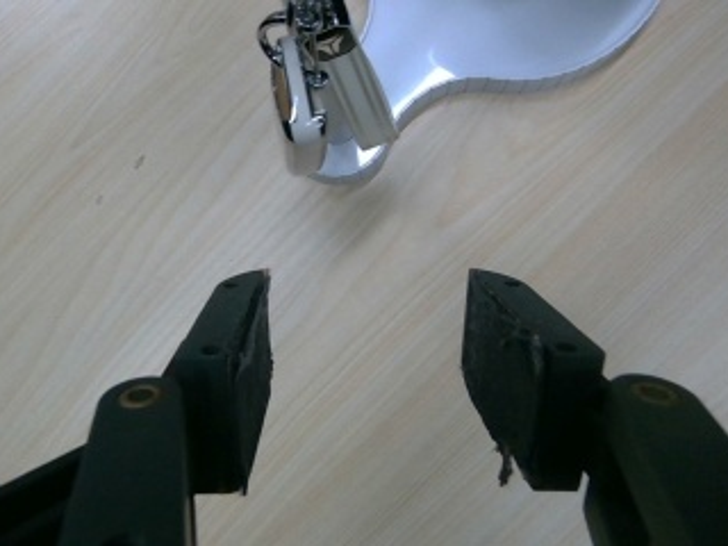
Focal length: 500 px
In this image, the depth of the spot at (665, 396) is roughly 69 millimeters.
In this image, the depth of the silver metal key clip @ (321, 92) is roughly 198 millimeters.
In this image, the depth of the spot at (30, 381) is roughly 272 millimeters.
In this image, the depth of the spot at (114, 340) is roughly 274 millimeters.
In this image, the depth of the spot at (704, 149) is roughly 278 millimeters.
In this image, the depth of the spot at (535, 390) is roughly 75 millimeters.
